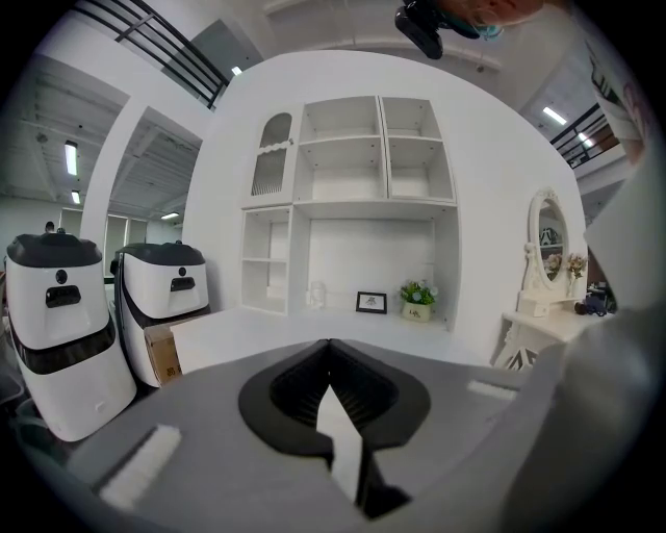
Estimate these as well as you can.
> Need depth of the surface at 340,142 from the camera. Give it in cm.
63.1 centimetres
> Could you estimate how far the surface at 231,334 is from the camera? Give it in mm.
459 millimetres
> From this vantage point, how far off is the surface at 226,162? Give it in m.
1.083 metres
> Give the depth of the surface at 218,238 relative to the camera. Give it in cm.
107.4 centimetres
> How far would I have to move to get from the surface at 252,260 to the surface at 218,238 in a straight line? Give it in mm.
646 millimetres
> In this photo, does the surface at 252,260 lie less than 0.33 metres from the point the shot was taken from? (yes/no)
no
